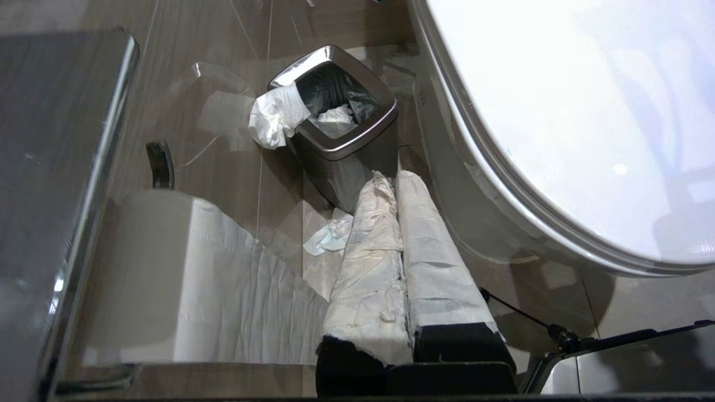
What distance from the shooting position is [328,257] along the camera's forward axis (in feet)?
2.842

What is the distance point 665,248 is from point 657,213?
3.8 cm

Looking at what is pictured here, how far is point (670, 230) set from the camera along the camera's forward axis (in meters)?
0.371

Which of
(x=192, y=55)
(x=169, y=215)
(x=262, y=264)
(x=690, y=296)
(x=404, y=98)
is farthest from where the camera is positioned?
(x=404, y=98)

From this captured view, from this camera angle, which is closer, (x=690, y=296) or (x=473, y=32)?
(x=473, y=32)

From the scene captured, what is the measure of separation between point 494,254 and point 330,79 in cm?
51.7

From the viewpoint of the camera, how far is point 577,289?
0.756 m

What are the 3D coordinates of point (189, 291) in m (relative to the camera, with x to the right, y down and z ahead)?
(-0.103, 0.051, 0.219)

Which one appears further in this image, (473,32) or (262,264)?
(473,32)

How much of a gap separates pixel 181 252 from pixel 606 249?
1.288 feet

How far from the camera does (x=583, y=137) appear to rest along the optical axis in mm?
407

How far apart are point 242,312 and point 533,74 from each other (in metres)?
0.415

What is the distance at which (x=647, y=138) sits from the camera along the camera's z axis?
1.344 feet

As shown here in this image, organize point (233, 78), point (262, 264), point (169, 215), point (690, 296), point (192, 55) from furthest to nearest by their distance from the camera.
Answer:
point (690, 296) > point (233, 78) > point (192, 55) > point (262, 264) > point (169, 215)

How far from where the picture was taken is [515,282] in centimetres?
77.9

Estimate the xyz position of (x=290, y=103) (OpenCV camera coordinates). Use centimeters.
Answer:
(-12.2, -18.5, 64.1)

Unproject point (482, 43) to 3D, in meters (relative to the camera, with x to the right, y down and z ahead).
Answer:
(0.155, -0.206, 0.454)

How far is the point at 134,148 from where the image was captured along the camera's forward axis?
0.310 meters

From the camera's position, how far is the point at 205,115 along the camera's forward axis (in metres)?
0.453

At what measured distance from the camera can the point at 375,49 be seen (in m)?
1.156

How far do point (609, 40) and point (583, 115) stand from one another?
4.98 inches

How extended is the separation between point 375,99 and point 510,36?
0.876 ft

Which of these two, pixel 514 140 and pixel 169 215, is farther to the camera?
pixel 514 140
